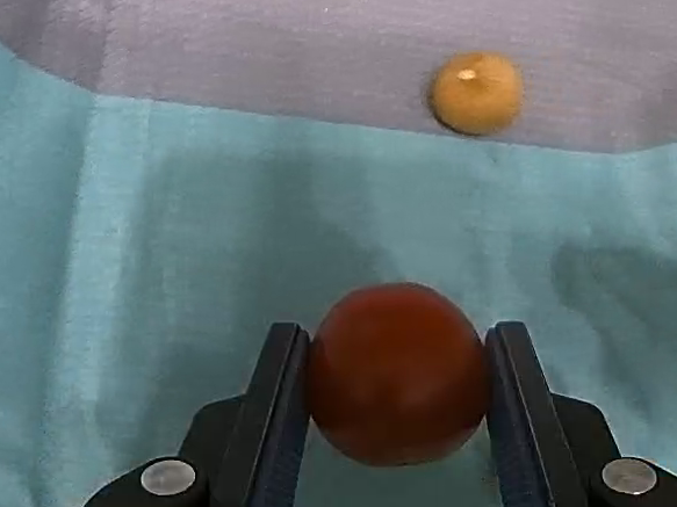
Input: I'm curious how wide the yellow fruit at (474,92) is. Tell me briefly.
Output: Looks like 29 mm.
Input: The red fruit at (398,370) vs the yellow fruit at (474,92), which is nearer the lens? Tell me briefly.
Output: Should be the red fruit.
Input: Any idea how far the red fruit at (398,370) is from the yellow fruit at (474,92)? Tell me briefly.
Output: Looks like 116 mm.
